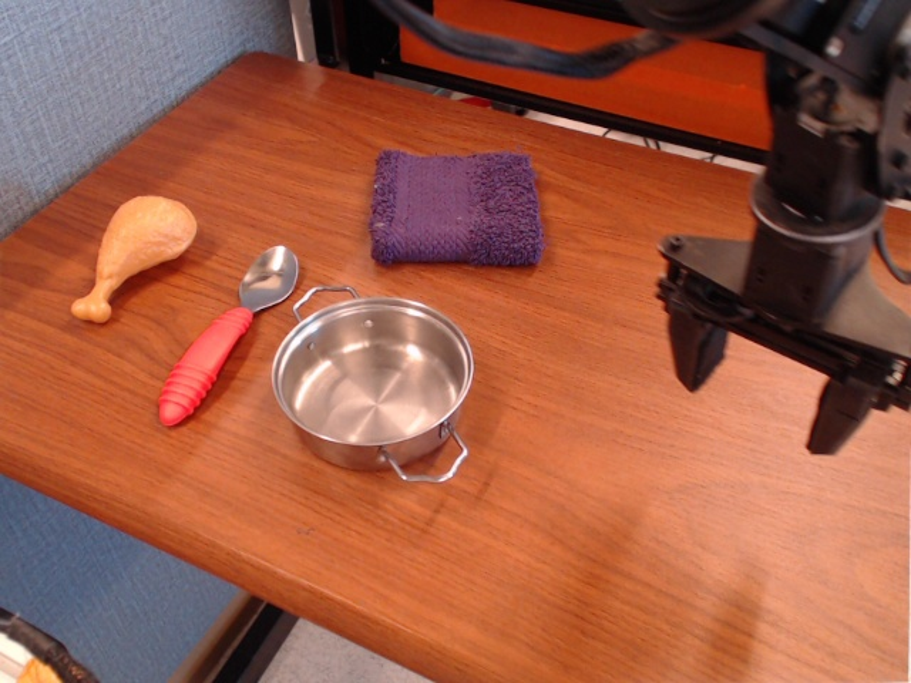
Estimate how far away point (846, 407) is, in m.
0.306
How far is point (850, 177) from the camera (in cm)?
24.7
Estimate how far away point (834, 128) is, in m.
0.240
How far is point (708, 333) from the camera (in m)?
0.341
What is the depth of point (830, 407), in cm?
31.1
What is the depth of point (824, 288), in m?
0.282
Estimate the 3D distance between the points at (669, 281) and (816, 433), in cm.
7.9
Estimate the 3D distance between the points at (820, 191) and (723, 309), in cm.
8.0
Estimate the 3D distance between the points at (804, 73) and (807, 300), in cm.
7.4
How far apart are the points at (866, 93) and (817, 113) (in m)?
0.017
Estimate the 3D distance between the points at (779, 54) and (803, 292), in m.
0.080
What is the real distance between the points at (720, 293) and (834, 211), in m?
0.080
